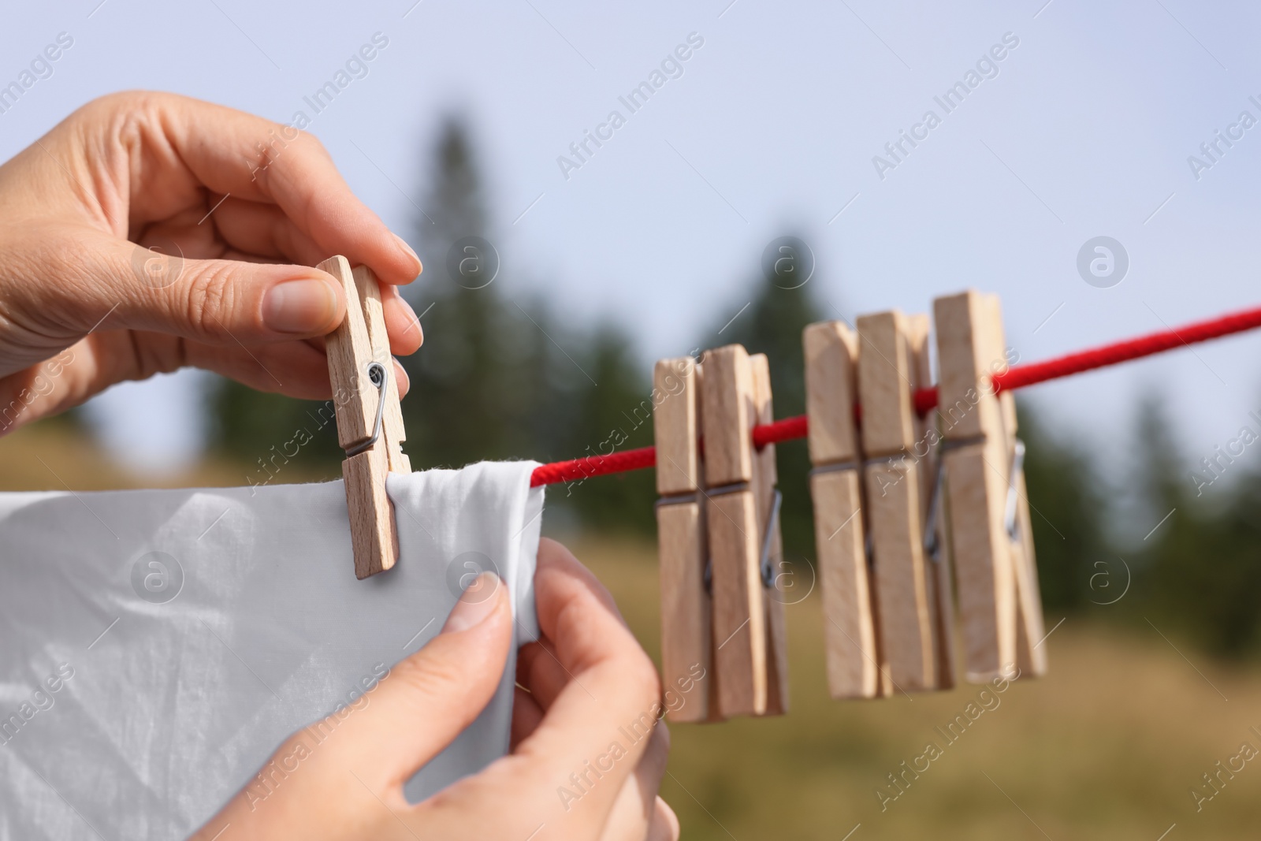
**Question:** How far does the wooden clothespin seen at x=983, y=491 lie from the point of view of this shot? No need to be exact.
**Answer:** 22 centimeters

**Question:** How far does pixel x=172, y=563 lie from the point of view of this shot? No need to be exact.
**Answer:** 31 centimeters

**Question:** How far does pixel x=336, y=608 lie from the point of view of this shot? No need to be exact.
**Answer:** 29 centimeters

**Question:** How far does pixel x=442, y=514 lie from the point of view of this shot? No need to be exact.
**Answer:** 27 centimeters

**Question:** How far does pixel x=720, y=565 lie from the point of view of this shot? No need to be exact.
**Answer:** 25 centimeters

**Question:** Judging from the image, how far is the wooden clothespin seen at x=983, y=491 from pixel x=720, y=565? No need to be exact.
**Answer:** 6 centimeters

